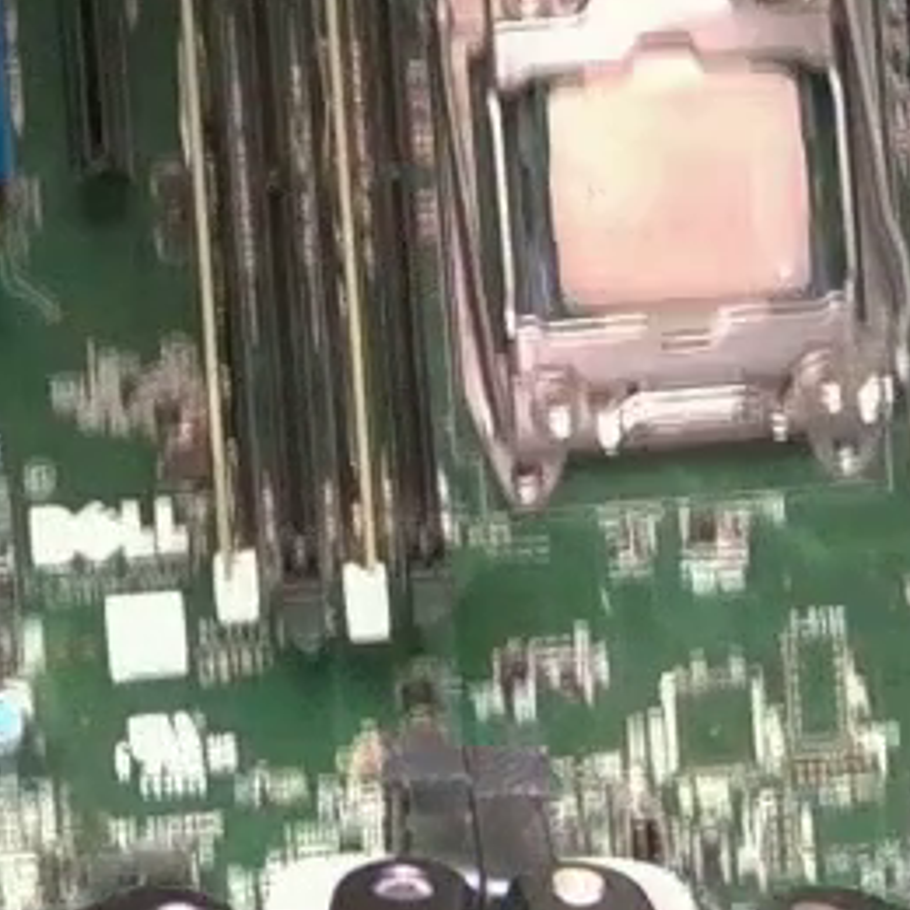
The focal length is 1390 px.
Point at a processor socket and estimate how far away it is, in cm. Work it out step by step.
Location: (673, 239)
Opposite edges: (447, 203), (883, 175)
Size in pixels = sqrt((883 - 447)^2 + (203 - 175)^2) = 437 px
Physical size: about 7.6 cm
Depth = focal length * physical size / size in pixels = 1390 * 7.6 / 437 = 24.2 cm
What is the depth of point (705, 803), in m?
0.241
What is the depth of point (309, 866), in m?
0.239
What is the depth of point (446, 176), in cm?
23.8
